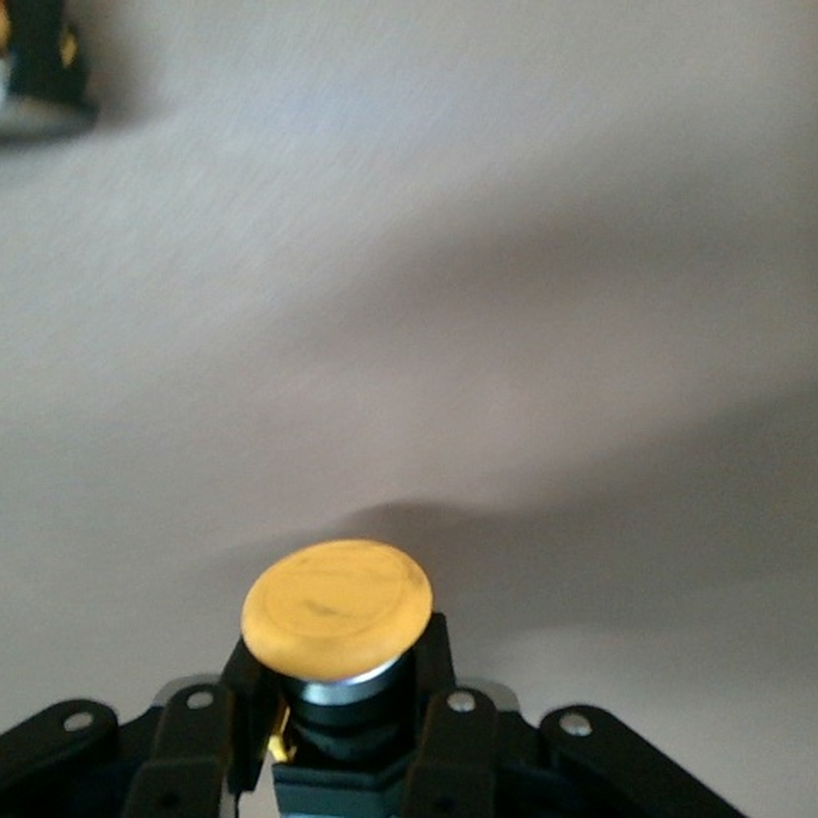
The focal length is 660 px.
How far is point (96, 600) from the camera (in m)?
0.195
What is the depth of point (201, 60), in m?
0.145
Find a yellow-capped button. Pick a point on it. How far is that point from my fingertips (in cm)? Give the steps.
Where the fingertips would meet: pixel (352, 651), depth ~ 16.4 cm
Yellow-capped button: pixel (336, 609), depth ~ 13.6 cm
Forward = object depth - fingertip depth = 13.6 - 16.4 = -2.8 cm
Right of the fingertips ~ -0.2 cm
Down from the fingertips ~ -1.9 cm
Straight-line distance = sqrt(forward**2 + right**2 + down**2) = sqrt((-2.8)**2 + (-0.2)**2 + (-1.9)**2) = 3.4 cm
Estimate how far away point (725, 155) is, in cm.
13.9
